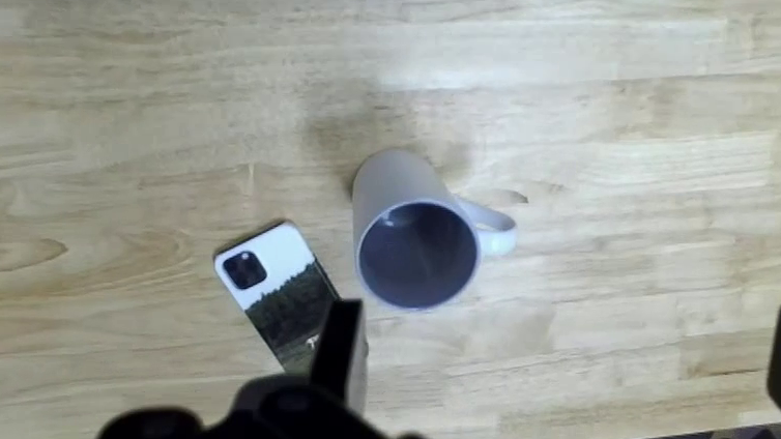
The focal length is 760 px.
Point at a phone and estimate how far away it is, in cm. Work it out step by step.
Pixel: (282, 282)
Endpoints: (249, 318), (324, 271)
Span in the image = √((324 − 249)² + (318 − 271)²) = 89 px
True span ≈ 7.5 cm
Distance from the camera = focal length × true span ÷ span in the image = 760 × 7.5 ÷ 89 = 64.0 cm
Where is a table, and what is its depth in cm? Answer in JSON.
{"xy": [696, 122], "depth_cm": 63.4}
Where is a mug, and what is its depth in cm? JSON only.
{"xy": [398, 185], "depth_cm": 51.7}
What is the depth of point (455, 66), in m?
0.582
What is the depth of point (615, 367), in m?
0.732
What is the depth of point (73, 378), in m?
0.644
